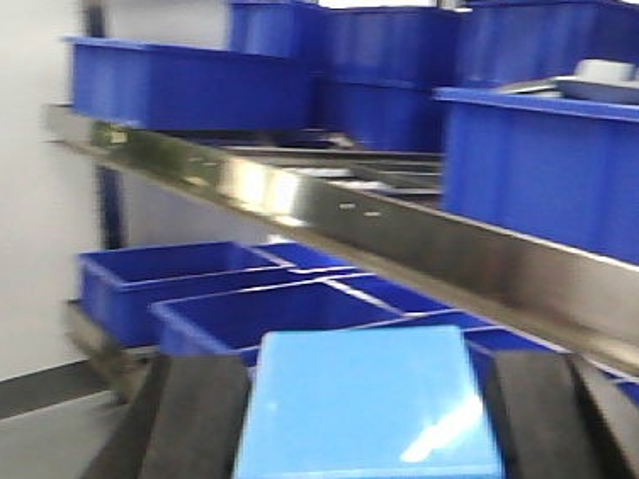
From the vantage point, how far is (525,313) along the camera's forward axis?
899 mm

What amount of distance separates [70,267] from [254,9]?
0.897 meters

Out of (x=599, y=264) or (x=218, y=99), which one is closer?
(x=599, y=264)

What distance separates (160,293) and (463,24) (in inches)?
37.24

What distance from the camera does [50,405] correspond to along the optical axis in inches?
97.97

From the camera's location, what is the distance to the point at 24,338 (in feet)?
7.934

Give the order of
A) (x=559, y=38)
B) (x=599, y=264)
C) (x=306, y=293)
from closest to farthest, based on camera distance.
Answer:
(x=599, y=264) < (x=559, y=38) < (x=306, y=293)

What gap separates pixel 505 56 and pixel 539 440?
152.1 cm

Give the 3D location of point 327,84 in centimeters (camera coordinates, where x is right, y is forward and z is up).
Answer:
(1.8, 192.3, 35.9)

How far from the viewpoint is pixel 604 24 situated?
1397 mm

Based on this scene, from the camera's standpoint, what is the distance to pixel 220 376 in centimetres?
10.9

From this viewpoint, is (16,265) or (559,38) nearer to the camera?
(559,38)

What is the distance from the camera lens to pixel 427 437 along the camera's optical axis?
0.313ft

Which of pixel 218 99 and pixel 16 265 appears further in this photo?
pixel 16 265

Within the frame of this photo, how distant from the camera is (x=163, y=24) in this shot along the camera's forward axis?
7.801 feet

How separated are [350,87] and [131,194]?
86.8 centimetres

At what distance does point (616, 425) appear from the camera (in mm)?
95

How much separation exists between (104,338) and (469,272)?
1.322m

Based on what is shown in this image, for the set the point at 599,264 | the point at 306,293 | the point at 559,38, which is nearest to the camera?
the point at 599,264

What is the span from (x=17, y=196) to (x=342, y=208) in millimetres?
1428

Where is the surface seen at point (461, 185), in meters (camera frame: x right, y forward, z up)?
(0.175, 1.030, 0.066)

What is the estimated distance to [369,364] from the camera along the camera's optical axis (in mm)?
110

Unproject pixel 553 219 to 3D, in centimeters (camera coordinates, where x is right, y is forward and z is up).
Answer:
(25.7, 91.6, 2.1)
